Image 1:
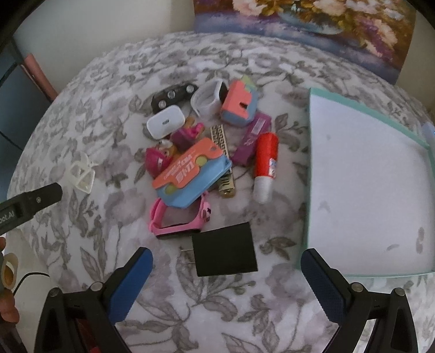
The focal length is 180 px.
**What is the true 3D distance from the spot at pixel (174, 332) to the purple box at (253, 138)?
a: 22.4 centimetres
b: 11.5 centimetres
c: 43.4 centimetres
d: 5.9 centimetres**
a

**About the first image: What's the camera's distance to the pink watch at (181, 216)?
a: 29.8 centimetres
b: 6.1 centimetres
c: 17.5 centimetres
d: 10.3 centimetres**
c

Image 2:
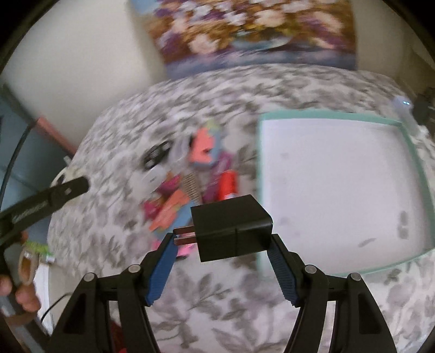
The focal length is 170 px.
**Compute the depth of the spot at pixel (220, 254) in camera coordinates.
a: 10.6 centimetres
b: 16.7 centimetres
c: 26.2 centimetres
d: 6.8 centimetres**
a

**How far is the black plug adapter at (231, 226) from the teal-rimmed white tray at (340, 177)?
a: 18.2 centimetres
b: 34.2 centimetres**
a

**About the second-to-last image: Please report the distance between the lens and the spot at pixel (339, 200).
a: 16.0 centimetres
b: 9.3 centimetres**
a

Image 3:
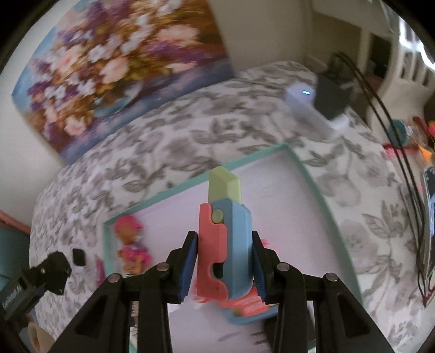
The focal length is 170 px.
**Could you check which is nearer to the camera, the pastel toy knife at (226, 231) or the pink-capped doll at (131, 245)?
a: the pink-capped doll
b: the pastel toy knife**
b

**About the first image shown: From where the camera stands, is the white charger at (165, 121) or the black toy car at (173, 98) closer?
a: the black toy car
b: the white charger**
b

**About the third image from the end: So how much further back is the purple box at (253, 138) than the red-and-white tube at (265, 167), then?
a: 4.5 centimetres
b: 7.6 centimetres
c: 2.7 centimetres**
c

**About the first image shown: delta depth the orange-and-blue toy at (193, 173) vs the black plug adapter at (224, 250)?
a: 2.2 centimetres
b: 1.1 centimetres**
a

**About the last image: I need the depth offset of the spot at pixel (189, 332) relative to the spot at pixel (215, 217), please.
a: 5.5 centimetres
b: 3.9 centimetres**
b

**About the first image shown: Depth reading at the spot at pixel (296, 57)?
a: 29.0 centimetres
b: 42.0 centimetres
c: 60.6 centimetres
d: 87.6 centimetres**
a

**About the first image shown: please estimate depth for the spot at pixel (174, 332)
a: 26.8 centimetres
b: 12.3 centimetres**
b

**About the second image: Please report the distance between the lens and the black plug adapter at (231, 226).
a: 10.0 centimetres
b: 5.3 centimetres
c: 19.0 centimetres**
a

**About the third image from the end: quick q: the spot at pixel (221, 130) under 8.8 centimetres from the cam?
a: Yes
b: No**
b

